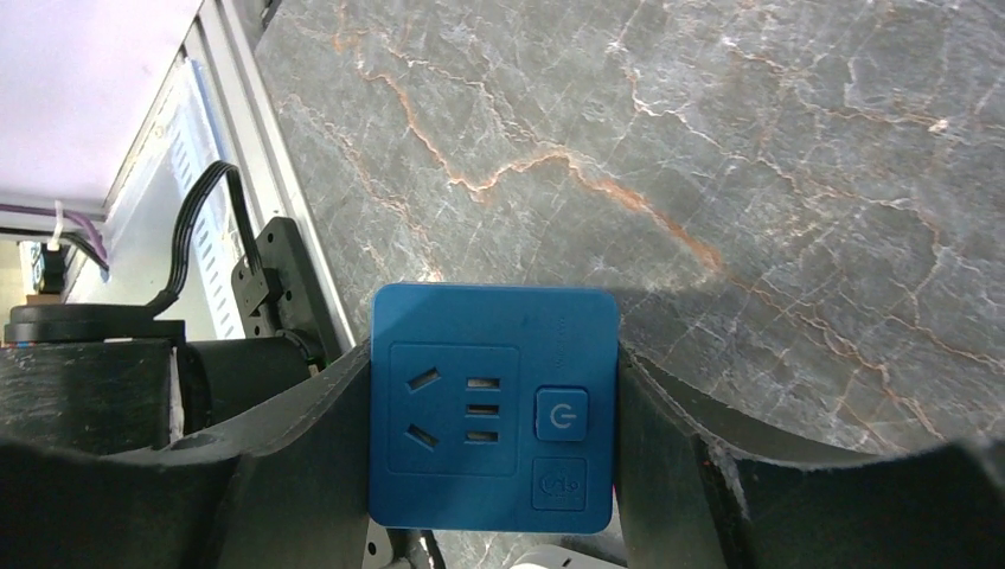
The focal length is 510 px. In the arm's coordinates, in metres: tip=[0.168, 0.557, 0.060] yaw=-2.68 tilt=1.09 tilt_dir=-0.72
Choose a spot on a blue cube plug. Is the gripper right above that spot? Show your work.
Blue cube plug: at (493, 356)
Spot straight below the gripper: (494, 343)
Gap right in the picture ≈ 0.017 m
Gap up in the picture ≈ -0.002 m
Picture right, in the arm's axes = (cos(yaw), sin(yaw)) = (cos(-2.68), sin(-2.68)) = (-0.895, -0.445)
Picture up, in the arm's axes = (-sin(yaw), cos(yaw)) = (0.445, -0.895)
Move = gap right × picture right + gap up × picture up = 0.017 × (-0.895, -0.445) + (-0.002) × (0.445, -0.895) = (-0.016, -0.006) m
Target = tip + move = (0.168, 0.557) + (-0.016, -0.006) = (0.152, 0.551) m
Length of the move = √((-0.016)² + (-0.006)²) = 0.017 m
Lined up (within 0.02 m)? 0.017 < 0.02, so yes
